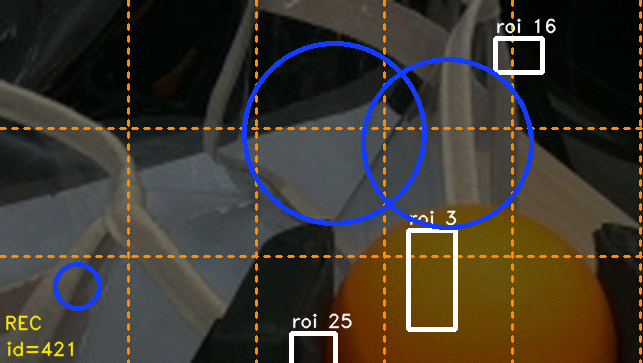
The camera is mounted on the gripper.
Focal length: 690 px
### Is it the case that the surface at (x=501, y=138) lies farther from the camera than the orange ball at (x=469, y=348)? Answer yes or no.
Yes.

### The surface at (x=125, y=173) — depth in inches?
About 7.0 in.

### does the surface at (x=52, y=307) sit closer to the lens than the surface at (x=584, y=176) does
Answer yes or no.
Yes.

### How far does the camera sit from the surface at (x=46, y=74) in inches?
About 13.3 in.

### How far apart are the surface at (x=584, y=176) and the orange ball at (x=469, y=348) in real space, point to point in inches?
About 60.9 in.

